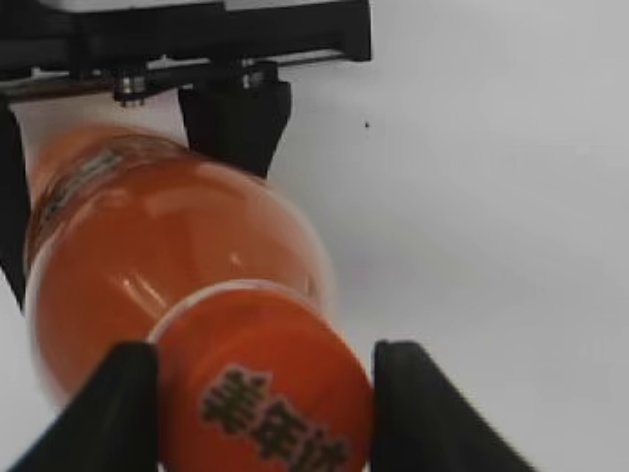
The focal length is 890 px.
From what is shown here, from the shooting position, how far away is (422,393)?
0.332 ft

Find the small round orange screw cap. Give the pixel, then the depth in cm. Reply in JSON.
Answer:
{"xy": [268, 431], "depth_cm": 11.4}

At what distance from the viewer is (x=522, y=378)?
0.406 m

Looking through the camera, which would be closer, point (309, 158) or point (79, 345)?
point (79, 345)

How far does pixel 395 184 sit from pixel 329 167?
3.0 cm

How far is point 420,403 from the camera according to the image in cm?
9.8

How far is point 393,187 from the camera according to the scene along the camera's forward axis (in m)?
0.376

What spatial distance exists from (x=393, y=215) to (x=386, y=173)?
1.8 cm

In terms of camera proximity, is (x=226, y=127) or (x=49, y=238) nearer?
(x=49, y=238)

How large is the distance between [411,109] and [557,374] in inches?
5.51

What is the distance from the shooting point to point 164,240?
0.151m

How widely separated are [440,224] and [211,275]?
0.250 meters

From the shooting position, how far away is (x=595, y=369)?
1.369 feet

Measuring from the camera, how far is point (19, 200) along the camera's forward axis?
23.2 cm

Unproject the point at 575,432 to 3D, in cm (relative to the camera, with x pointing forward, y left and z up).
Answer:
(41.8, -11.9, -9.0)

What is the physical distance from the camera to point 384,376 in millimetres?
107

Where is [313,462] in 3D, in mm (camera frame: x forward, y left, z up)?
(116, 0, -29)

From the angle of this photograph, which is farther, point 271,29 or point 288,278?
point 271,29
